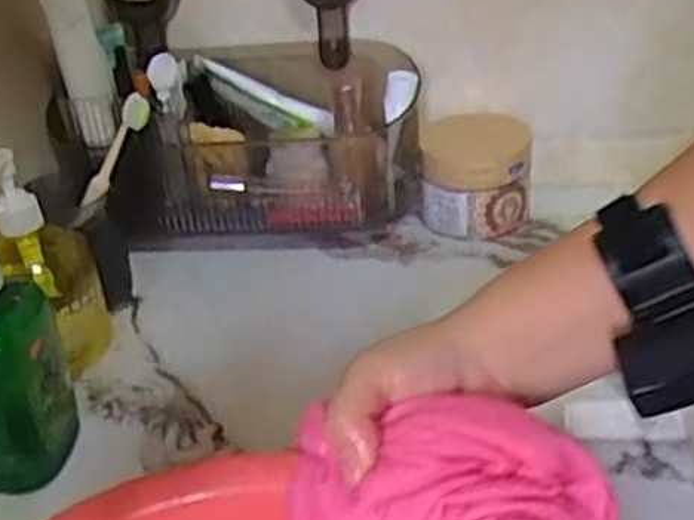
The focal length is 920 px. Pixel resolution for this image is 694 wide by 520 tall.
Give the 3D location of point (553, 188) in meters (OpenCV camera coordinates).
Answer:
(0.191, -0.066, 0.861)

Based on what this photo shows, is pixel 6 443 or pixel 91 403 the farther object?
pixel 91 403

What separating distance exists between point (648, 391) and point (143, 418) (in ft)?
1.190

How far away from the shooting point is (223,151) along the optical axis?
757 millimetres

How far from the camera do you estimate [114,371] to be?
684mm

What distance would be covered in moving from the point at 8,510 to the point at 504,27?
21.76 inches

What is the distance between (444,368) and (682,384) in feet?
0.338

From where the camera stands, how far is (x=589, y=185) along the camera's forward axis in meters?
0.866

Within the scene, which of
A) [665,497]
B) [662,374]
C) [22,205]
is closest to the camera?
[662,374]

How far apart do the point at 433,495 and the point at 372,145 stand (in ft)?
1.300

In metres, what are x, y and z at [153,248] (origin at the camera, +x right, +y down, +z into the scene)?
(-0.178, -0.011, 0.842)

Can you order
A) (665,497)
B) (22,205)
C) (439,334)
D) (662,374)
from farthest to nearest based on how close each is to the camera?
(22,205)
(665,497)
(439,334)
(662,374)

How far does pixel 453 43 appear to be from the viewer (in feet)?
2.663

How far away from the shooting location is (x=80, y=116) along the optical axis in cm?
76.9

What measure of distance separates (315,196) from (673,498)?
36.8 cm

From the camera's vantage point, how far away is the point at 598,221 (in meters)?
0.448

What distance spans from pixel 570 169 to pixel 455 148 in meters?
0.116

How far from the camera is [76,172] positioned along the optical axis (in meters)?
0.770

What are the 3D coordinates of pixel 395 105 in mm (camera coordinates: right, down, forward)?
(38, -123, 736)

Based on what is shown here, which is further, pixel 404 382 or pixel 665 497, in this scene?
pixel 665 497

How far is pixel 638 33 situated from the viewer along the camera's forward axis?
79.4cm

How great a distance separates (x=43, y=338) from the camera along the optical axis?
22.98 inches
